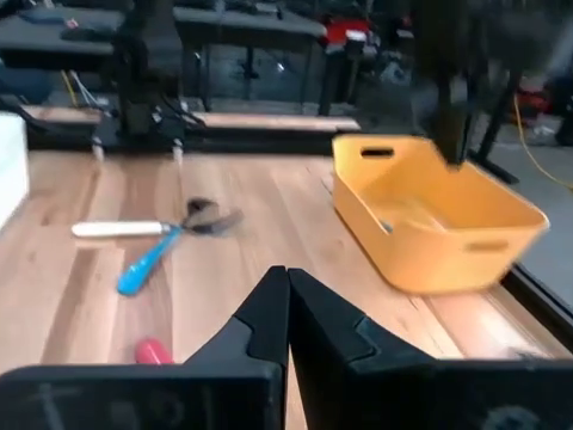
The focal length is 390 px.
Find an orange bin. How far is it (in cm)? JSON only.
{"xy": [396, 210], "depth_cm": 48.0}
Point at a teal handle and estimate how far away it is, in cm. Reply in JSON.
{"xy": [131, 281], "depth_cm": 32.9}
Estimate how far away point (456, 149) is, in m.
0.34
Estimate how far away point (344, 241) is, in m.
0.42
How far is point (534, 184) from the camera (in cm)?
285.0
